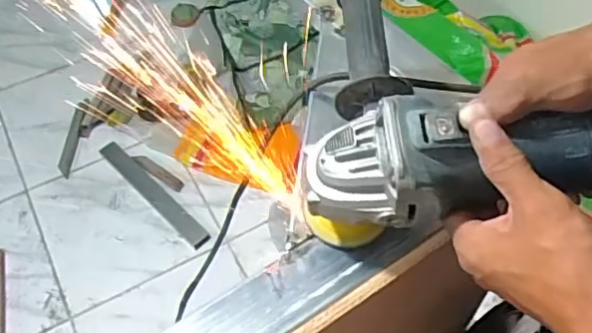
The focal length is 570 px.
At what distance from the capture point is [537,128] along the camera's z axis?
340mm

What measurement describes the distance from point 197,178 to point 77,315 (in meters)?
0.419

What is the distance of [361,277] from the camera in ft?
1.302

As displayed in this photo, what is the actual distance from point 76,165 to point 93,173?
5.4 centimetres

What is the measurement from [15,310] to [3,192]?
0.298 m

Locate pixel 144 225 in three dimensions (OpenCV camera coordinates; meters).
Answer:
(-0.356, 0.139, 1.330)

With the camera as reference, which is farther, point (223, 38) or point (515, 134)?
point (223, 38)

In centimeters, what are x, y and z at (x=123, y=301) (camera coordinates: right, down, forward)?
(-38.2, 29.8, 125.2)

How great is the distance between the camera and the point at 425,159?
0.334 meters

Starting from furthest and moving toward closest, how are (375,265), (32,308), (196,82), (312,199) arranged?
(196,82) → (32,308) → (375,265) → (312,199)

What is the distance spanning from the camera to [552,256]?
0.964ft

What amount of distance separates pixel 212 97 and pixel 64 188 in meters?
0.433

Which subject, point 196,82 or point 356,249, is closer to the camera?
point 356,249

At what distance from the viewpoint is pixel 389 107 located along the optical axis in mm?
349

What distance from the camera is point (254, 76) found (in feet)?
4.950

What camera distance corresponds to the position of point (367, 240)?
40.4 centimetres

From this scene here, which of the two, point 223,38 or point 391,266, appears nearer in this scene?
point 391,266

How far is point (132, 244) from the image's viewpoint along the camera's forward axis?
1.310 metres

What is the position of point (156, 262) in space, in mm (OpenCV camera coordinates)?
(-316, 219, 1290)

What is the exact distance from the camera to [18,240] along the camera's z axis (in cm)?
132.3

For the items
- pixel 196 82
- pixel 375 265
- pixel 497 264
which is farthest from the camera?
pixel 196 82

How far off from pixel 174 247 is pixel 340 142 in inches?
39.80

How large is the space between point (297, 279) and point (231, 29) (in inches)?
48.51
